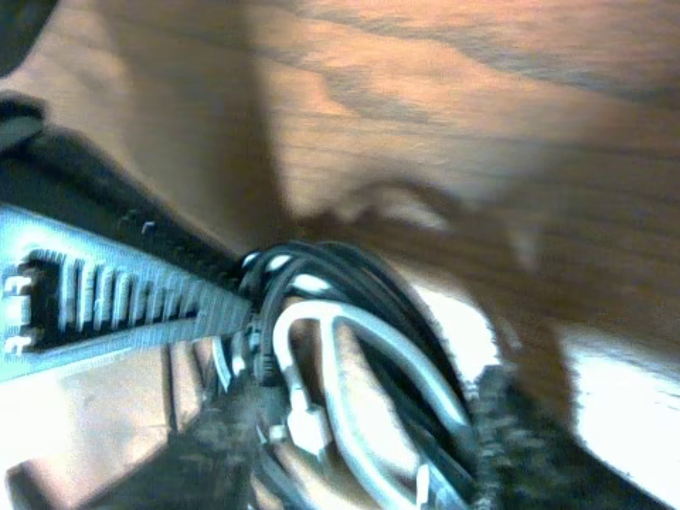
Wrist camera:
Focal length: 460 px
1. So how far away from us is the surface at column 332, row 51 in this picture? (in cm)
Looks like 13.3 cm.
2. Let me know the depth of the surface at column 570, row 203. (in cm)
I'd say 9.9 cm.
3. In this picture, how far from the camera is the surface at column 425, row 160? (in cm)
The surface at column 425, row 160 sits about 12.0 cm away.
